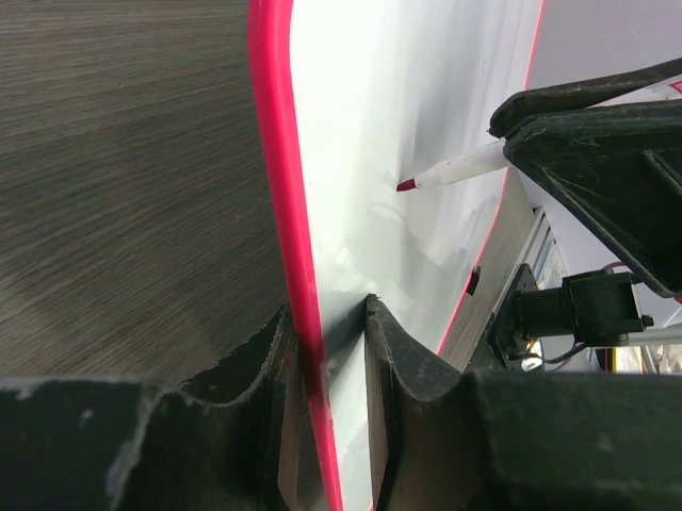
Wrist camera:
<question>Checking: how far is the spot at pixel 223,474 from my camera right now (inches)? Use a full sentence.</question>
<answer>Along the camera's viewing axis, the spot at pixel 223,474 is 1.9 inches out.</answer>
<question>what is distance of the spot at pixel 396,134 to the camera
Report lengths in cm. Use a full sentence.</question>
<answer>Seen from the camera, the spot at pixel 396,134 lies at a depth of 13.7 centimetres.</answer>
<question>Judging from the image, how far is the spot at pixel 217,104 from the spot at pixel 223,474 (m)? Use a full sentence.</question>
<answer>The actual distance between the spot at pixel 217,104 and the spot at pixel 223,474 is close to 0.265 metres.</answer>
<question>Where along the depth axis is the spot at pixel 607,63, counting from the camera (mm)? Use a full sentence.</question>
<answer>The distance from the camera to the spot at pixel 607,63 is 642 millimetres.</answer>
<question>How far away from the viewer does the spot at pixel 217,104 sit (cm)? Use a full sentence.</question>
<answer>The spot at pixel 217,104 has a depth from the camera of 27.2 centimetres.</answer>
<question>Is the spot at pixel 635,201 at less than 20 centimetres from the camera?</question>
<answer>yes</answer>
